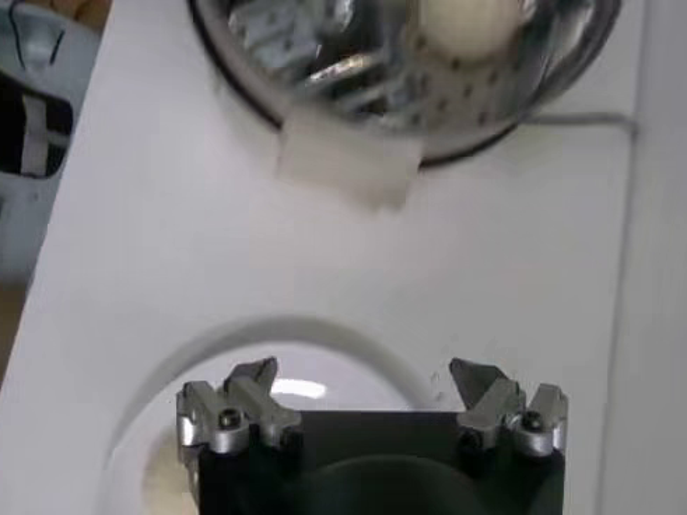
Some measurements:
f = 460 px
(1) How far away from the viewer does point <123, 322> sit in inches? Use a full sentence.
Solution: The camera depth at point <123, 322> is 17.0 in.
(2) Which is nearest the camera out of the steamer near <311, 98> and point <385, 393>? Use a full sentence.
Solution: When the steamer near <311, 98> and point <385, 393> are compared by distance to the camera, the closer is the steamer near <311, 98>.
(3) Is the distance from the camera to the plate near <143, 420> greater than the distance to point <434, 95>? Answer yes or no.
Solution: yes
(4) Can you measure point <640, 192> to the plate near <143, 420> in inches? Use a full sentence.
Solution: The estimated distance from the plate near <143, 420> to point <640, 192> is 22.4 in.
